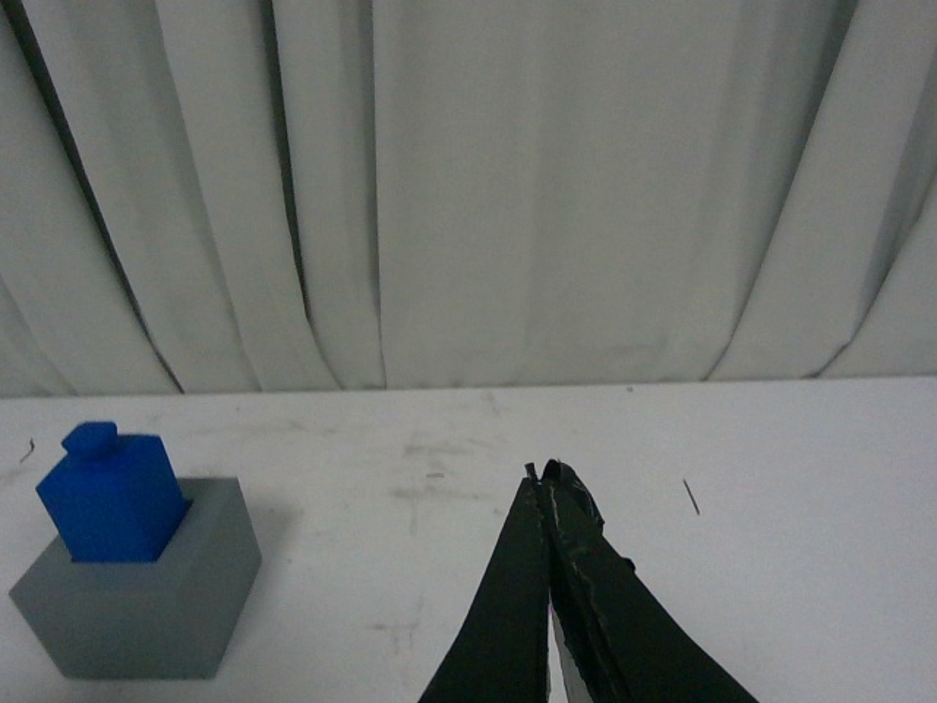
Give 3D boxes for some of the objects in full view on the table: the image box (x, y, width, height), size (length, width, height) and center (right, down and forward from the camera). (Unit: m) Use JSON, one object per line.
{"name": "gray box", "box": [10, 479, 251, 201], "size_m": [0.094, 0.082, 0.081], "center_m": [-0.192, 0.142, 0.356]}

